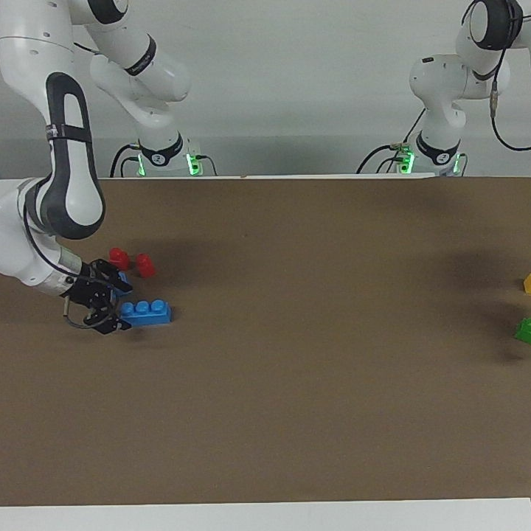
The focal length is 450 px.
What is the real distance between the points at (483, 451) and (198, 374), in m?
0.566
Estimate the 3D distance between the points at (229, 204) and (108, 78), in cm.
41.5
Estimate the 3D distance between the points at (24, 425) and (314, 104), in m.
1.435
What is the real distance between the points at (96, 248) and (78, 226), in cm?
40.1
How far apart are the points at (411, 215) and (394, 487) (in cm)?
65.2
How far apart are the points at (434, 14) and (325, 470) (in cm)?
146.1
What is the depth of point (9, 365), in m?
0.919
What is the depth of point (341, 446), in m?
0.841
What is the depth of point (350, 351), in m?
0.948
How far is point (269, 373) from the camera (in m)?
0.919
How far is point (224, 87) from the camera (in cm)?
170.5
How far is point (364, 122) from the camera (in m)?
1.864
